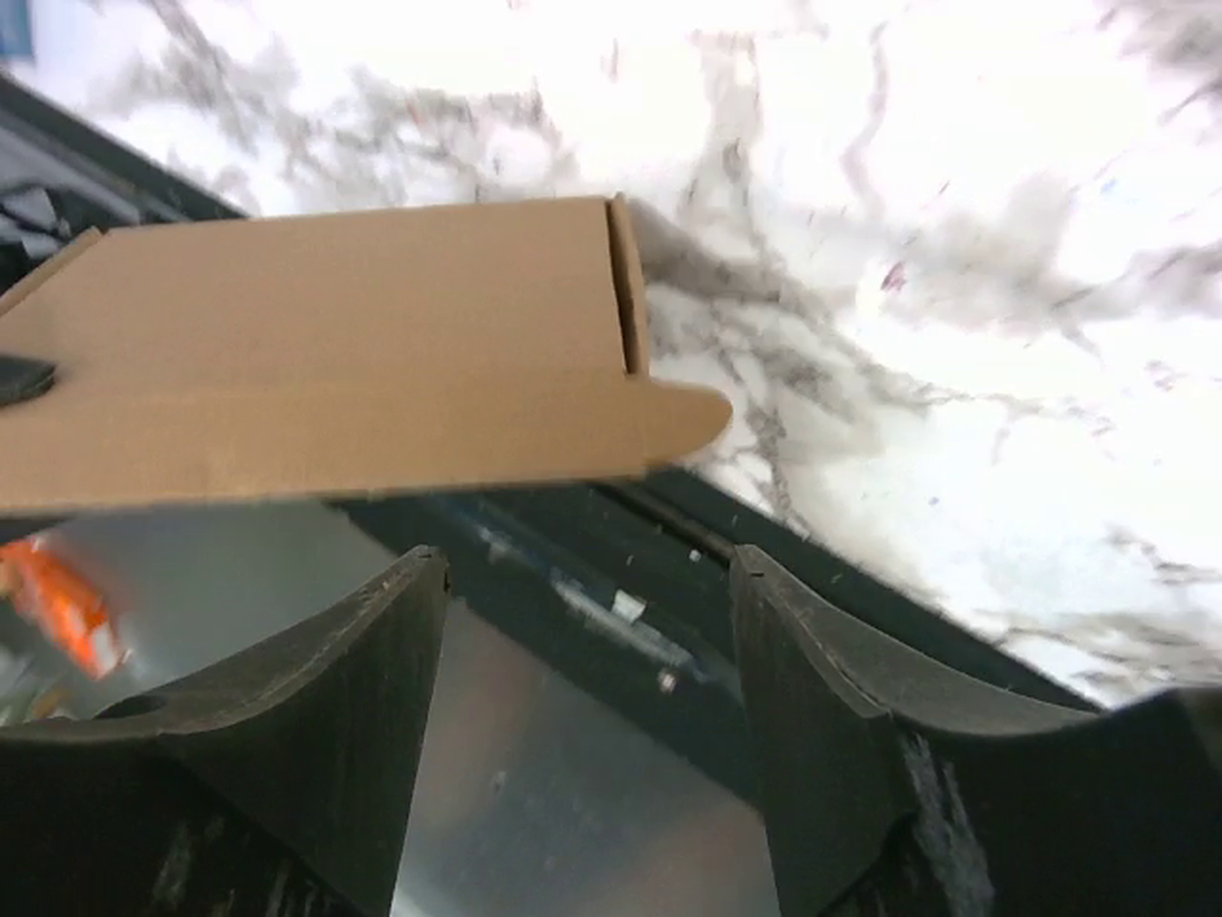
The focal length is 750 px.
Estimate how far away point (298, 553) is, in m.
0.53
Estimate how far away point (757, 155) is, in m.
0.26
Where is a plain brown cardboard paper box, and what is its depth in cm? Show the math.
Location: (384, 352)
Edge pixels: (60, 373), (643, 334)
Span in the image = √((643 − 60)² + (373 − 334)²) = 584 px
Real span ≈ 15.8 cm
Distance = focal length × real span ÷ span in the image = 750 × 15.8 ÷ 584 = 20.3 cm
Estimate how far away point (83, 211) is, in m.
0.50
